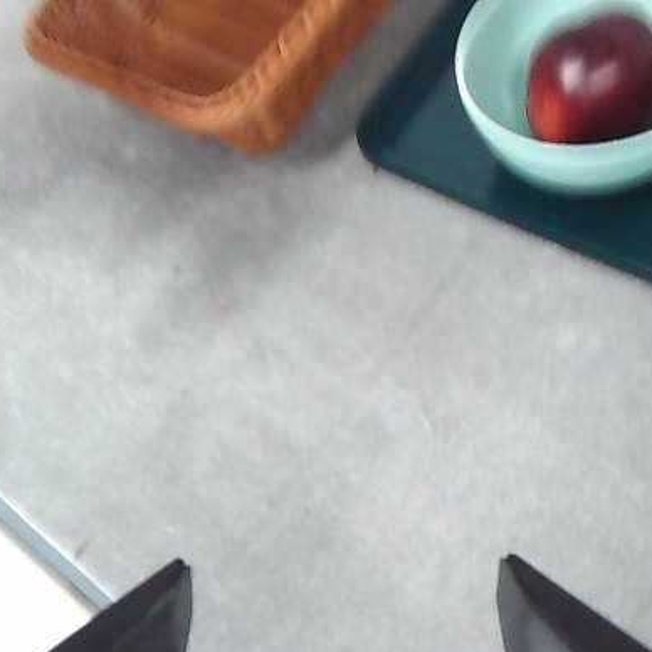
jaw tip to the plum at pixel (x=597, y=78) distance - 27.3 cm
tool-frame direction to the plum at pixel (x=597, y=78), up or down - up
